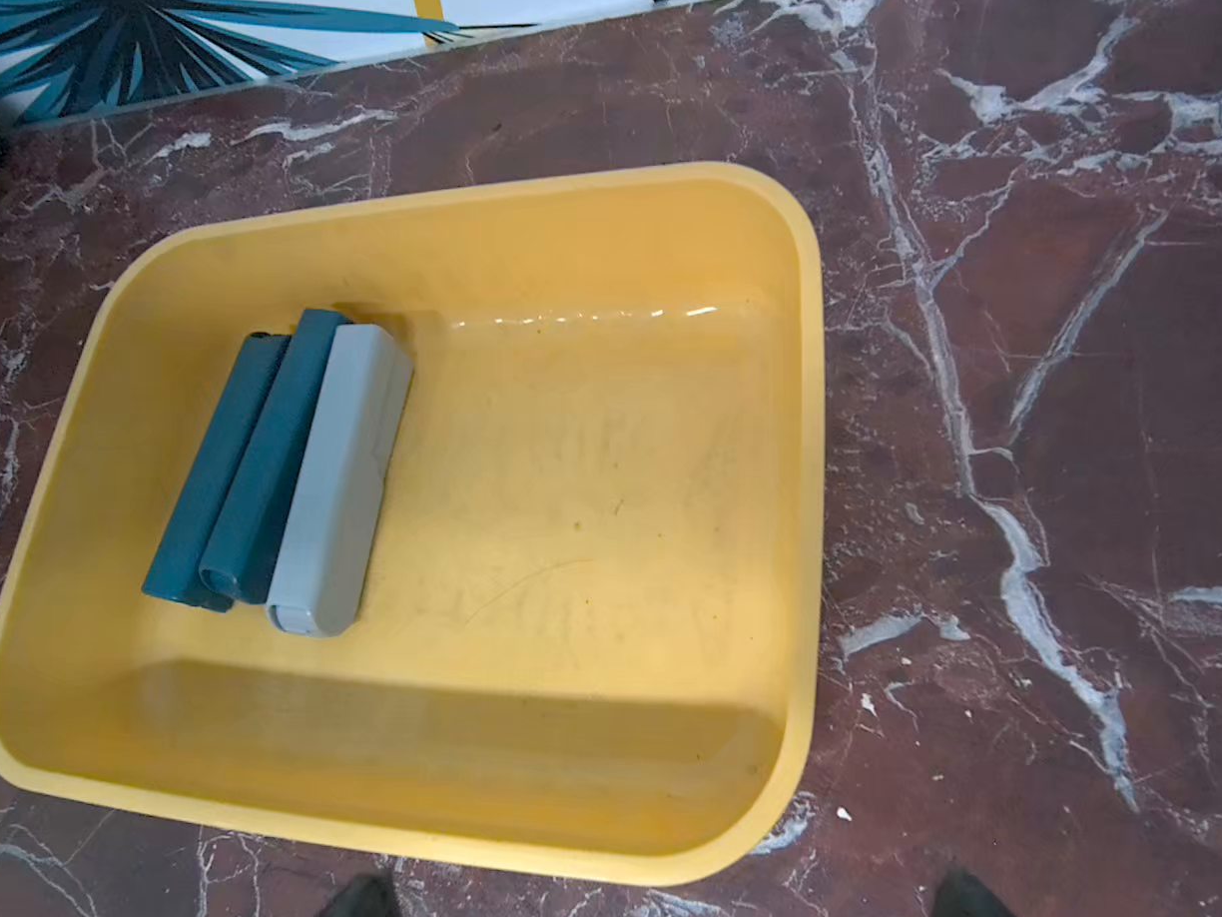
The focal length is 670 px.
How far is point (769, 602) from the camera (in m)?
0.28
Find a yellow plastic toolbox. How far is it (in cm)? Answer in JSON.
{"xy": [556, 705], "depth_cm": 29.5}
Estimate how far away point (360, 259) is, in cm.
33.4
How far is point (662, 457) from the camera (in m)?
0.32
